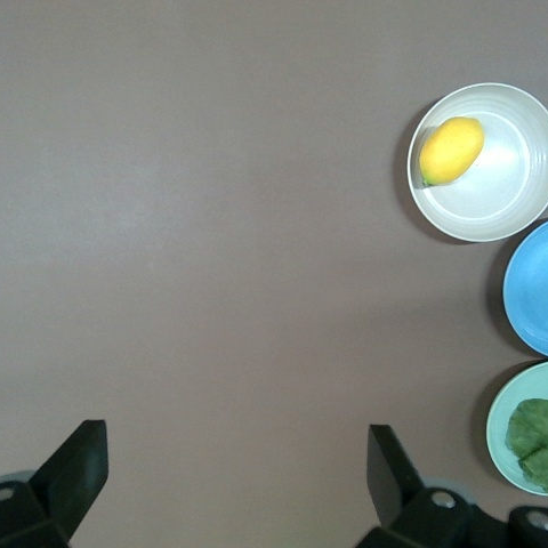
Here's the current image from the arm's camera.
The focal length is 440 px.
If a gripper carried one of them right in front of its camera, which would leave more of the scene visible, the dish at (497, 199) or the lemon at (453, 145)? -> the lemon
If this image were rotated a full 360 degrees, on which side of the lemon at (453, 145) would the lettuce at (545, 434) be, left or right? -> right
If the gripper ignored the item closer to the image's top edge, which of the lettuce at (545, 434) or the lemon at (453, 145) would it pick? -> the lettuce
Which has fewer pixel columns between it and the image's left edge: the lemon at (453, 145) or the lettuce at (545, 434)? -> the lemon
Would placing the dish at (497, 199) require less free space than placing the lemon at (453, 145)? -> no
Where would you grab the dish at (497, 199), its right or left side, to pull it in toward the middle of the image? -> left
